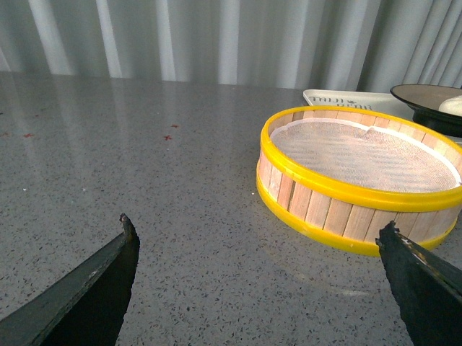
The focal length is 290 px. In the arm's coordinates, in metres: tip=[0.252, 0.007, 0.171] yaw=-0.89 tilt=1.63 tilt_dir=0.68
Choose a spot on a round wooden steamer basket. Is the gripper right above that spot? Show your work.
Round wooden steamer basket: at (341, 214)
Where the gripper would land: below the picture
Gap right in the picture ≈ 0.089 m
Gap up in the picture ≈ 0.126 m
Picture right, in the arm's axes = (cos(yaw), sin(yaw)) = (cos(-0.89), sin(-0.89)) = (0.629, -0.777)
Picture up, in the arm's axes = (-sin(yaw), cos(yaw)) = (0.777, 0.629)
Move = gap right × picture right + gap up × picture up = 0.089 × (0.629, -0.777) + 0.126 × (0.777, 0.629) = (0.154, 0.010) m
Target = tip + move = (0.252, 0.007) + (0.154, 0.010) = (0.406, 0.017) m
Distance to move = √(0.154² + 0.010²) = 0.154 m
Lined up (within 0.02 m)? 0.154 ≥ 0.02, so no
